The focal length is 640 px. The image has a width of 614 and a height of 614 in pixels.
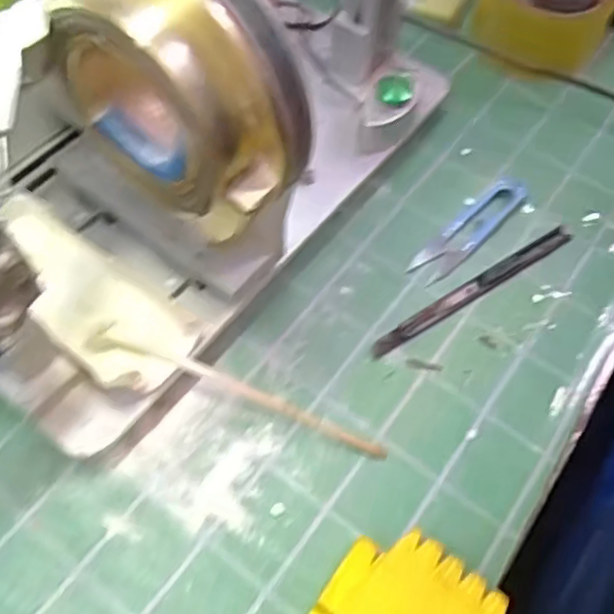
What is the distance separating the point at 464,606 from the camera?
0.279 m

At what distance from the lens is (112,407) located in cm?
33.9

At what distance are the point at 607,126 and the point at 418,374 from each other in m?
0.245

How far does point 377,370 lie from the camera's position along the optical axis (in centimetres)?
36.4

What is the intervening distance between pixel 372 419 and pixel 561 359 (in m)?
0.118

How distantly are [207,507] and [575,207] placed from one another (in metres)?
0.299

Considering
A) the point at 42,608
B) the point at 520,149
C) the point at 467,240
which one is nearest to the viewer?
the point at 42,608

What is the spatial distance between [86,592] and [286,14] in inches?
15.63

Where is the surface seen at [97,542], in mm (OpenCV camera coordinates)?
(-102, 114, 312)

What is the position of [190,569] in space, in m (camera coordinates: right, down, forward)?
(-0.055, 0.125, 0.306)

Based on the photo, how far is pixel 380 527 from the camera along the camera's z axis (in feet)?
1.054

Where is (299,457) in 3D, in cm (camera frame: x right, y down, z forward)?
(-0.4, 7.9, 33.7)

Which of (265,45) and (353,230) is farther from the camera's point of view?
(353,230)

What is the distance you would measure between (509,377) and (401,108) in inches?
6.98

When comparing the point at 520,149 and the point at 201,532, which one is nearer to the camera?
the point at 201,532

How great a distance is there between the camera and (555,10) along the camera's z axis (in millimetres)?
449

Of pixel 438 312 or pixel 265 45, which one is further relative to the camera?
pixel 438 312

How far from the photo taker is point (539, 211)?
1.370ft

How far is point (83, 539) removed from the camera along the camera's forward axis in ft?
1.028

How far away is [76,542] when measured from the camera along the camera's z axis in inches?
12.31

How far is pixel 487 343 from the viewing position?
14.72 inches

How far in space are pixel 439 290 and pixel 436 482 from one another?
0.385 ft

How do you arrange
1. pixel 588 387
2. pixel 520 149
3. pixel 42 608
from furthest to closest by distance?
pixel 520 149, pixel 588 387, pixel 42 608
